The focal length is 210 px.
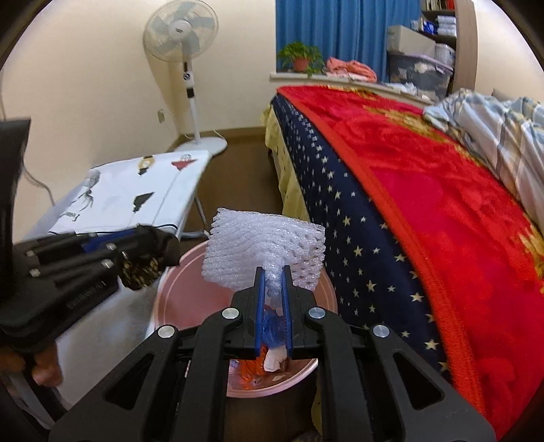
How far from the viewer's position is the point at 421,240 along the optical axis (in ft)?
0.494

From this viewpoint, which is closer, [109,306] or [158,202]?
[109,306]

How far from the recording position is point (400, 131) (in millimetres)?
330

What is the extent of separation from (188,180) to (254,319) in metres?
0.438

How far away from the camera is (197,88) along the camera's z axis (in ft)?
3.975

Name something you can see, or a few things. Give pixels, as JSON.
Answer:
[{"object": "white foam net", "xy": [265, 245]}]

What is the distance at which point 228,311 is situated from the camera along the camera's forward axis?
7.6 cm

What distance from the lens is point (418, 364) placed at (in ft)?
0.143

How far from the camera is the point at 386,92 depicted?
4.257ft

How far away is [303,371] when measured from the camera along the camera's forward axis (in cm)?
18.9

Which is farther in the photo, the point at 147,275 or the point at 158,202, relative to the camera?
the point at 158,202

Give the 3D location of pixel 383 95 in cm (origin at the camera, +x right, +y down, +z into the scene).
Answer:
(92.8, -106.7, 131.8)

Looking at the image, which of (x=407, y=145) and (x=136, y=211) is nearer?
(x=407, y=145)

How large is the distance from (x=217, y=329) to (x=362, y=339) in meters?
0.055

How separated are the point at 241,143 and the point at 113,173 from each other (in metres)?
1.085

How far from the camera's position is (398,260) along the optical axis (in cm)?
15.3

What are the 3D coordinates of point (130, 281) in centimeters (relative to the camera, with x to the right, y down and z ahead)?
(-13.2, 5.4, 15.6)

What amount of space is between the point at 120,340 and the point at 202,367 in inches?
9.98
